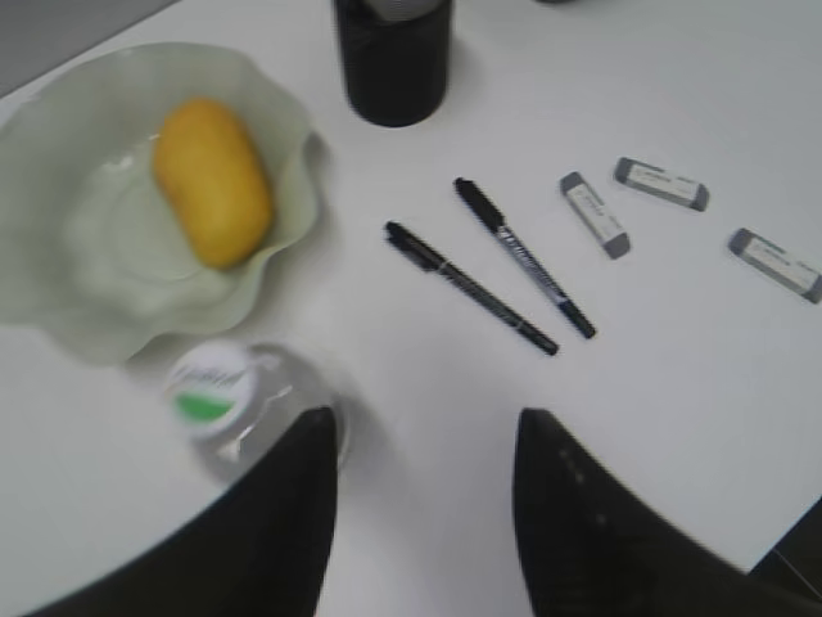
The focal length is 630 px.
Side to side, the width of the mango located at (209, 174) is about 61 millimeters.
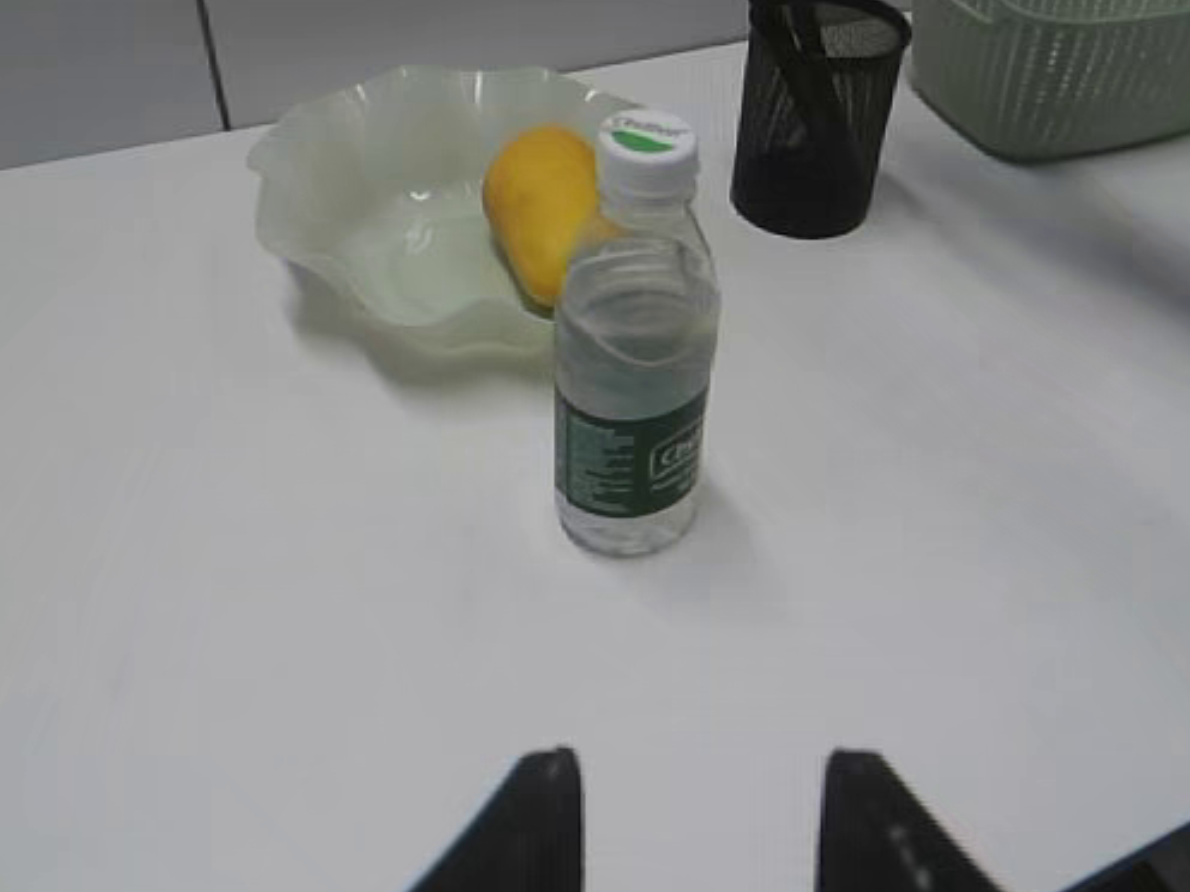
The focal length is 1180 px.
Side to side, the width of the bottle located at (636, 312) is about 53 millimeters.
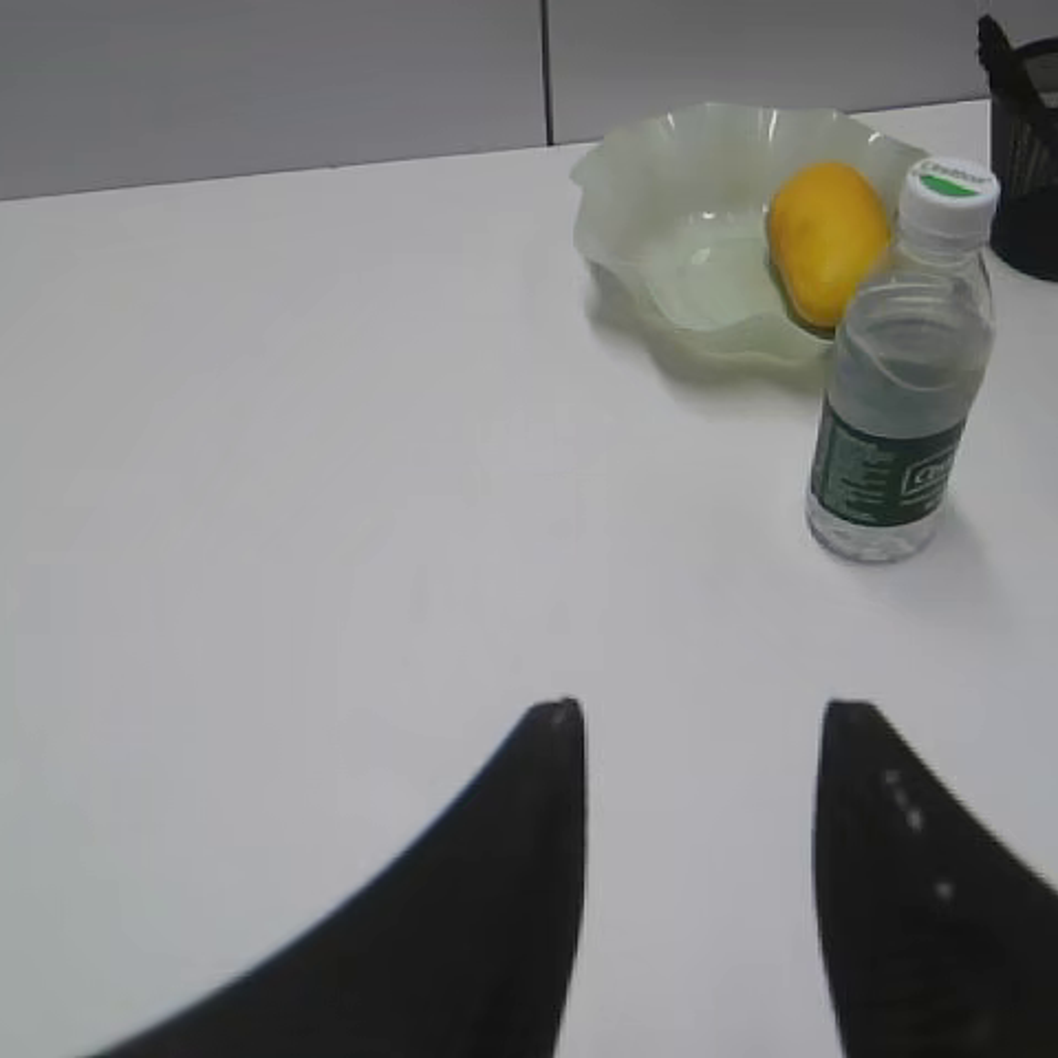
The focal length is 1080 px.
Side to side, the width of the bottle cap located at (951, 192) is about 31 millimeters.
